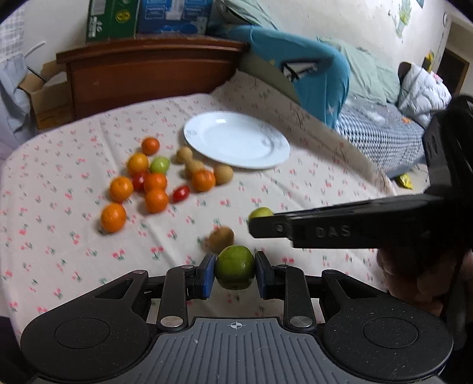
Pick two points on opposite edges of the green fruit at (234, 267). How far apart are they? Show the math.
Actual size ≈ 3.0 cm
Edges: (234, 290), (235, 245)
Size in pixels = √((235 - 234)² + (290 - 245)²) = 45 px
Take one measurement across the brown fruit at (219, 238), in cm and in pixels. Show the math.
Actual size ≈ 3.8 cm
Edges: (204, 249), (232, 230)
Size in pixels = √((232 - 204)² + (249 - 230)²) = 34 px
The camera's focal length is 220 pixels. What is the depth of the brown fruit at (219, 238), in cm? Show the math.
Distance from the camera = focal length × actual size / size in pixels = 220 × 3.8 / 34 = 24.6 cm
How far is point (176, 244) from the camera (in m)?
0.24
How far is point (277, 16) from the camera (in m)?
0.78
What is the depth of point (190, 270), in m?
0.11
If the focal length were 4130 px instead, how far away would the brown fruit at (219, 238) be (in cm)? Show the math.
Distance from the camera = focal length × actual size / size in pixels = 4130 × 3.8 / 34 = 461.6 cm
